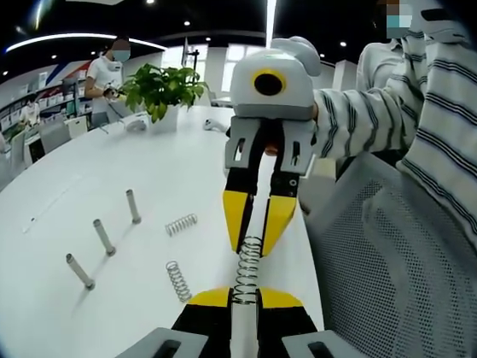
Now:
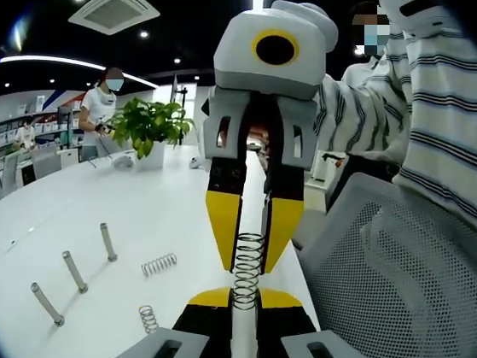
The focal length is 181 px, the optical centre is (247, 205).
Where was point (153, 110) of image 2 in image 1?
[166, 75]
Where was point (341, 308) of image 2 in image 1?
[339, 271]
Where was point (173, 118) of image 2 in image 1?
[187, 82]
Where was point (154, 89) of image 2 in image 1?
[163, 51]
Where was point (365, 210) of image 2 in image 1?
[368, 187]
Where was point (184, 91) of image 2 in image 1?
[196, 53]
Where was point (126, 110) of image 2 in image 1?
[138, 76]
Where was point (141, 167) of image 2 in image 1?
[155, 130]
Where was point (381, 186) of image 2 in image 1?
[384, 168]
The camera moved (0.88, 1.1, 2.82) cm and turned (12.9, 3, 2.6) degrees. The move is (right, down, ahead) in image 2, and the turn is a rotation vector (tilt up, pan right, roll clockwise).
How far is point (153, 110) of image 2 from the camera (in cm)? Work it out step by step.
In image 1: (166, 75)
Lens distortion: too large to triangulate
Estimated depth ≈ 60.5 cm
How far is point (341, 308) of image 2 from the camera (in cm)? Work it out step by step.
In image 1: (339, 271)
Lens distortion: too large to triangulate
Estimated depth ≈ 17.8 cm
